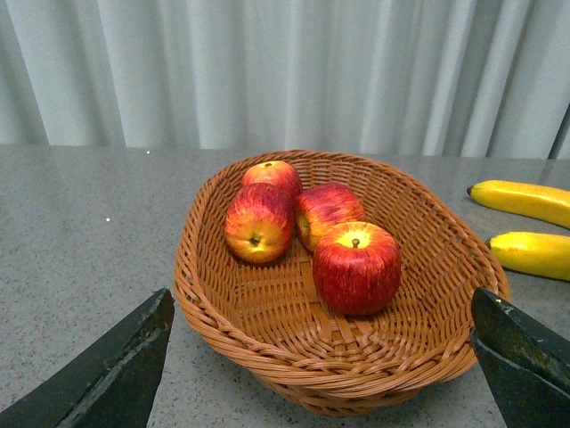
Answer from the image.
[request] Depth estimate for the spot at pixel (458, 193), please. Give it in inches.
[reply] The spot at pixel (458, 193) sits about 20.6 inches away.
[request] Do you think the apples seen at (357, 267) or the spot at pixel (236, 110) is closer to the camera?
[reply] the apples seen at (357, 267)
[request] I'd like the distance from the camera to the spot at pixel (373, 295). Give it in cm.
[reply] The depth is 25.0 centimetres.
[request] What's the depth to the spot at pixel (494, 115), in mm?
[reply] Its depth is about 631 millimetres.
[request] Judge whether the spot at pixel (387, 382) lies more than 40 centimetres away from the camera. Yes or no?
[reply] No.
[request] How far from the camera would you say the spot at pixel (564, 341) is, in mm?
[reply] That's 75 millimetres.
